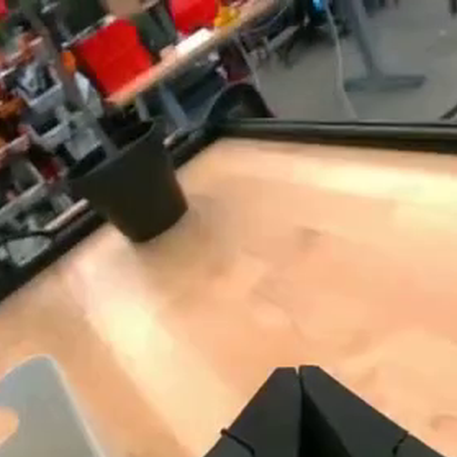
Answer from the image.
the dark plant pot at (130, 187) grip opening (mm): 98
